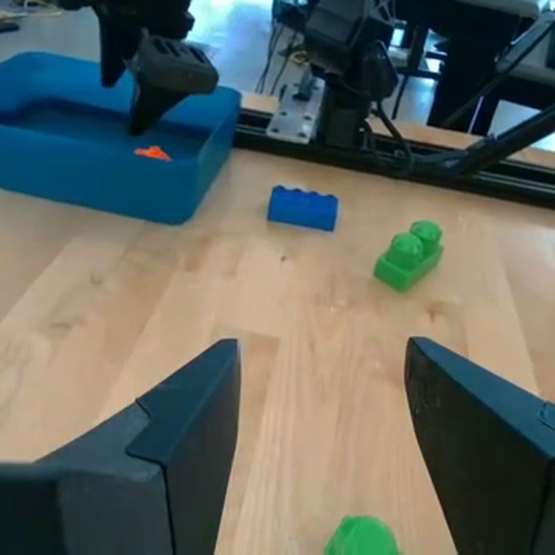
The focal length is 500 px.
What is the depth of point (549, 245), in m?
0.498
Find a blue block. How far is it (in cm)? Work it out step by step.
Location: (299, 207)
Edges: (269, 202), (337, 214)
Size in the image = sqrt((337 - 269)^2 + (214 - 202)^2) = 69 px
Physical size ≈ 6.4 cm
Distance from the camera = focal length * physical size / size in the image = 500 * 6.4 / 69 = 46.4 cm
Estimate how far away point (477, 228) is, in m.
0.504
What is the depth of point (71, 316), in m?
0.347
